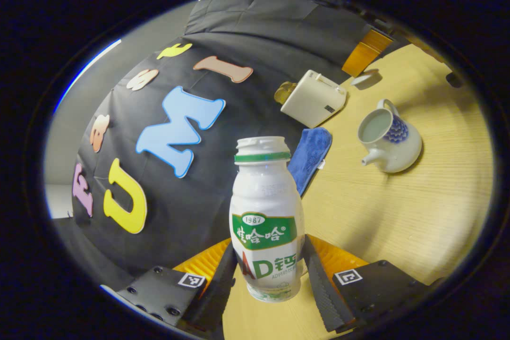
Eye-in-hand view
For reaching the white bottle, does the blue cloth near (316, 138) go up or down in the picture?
Down
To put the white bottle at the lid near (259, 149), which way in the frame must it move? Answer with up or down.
Up
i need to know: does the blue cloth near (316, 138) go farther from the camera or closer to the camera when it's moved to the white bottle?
Closer
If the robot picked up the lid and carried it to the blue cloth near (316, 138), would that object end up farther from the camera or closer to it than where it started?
Farther
